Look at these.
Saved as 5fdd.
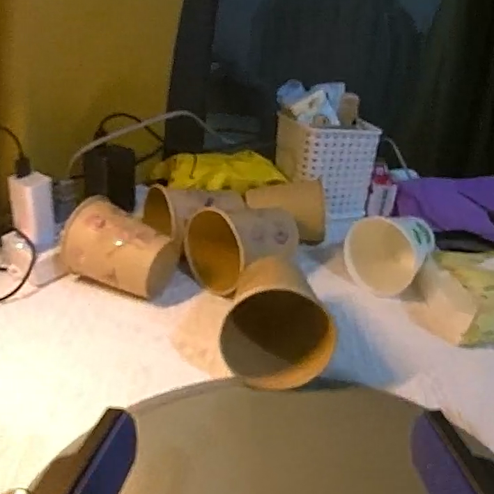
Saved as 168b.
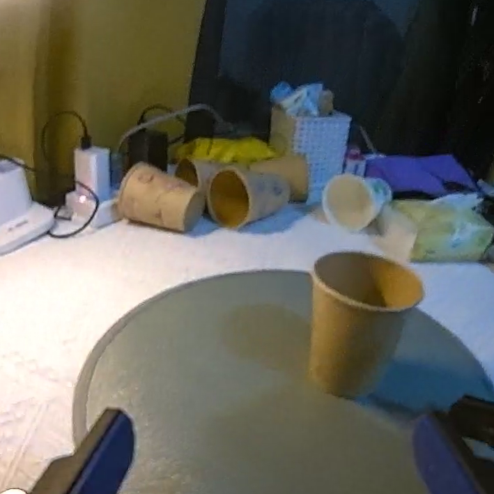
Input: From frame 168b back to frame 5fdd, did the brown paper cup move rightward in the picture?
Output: no
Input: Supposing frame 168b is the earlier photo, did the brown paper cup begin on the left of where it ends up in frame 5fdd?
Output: no
